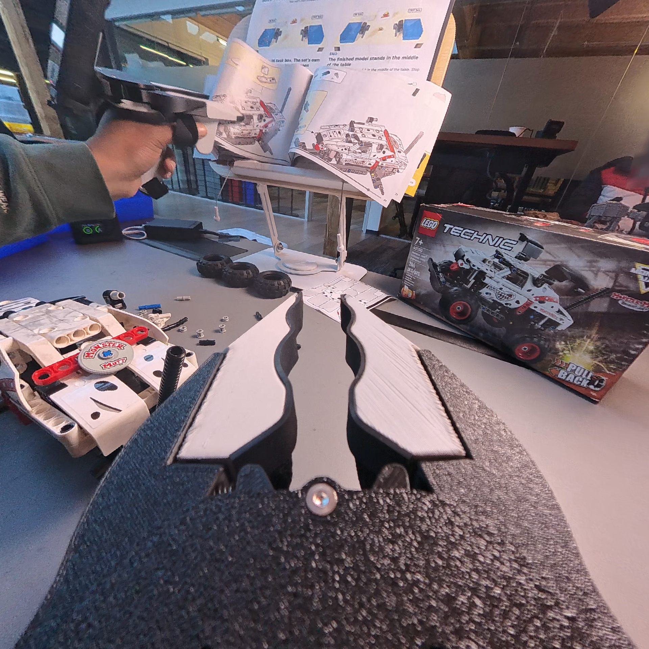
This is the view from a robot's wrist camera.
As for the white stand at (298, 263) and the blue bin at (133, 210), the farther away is the blue bin.
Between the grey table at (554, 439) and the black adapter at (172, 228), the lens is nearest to the grey table.
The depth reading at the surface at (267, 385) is 3.2 in.
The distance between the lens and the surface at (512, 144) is 47.3 in.
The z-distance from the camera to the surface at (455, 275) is 13.8 in.
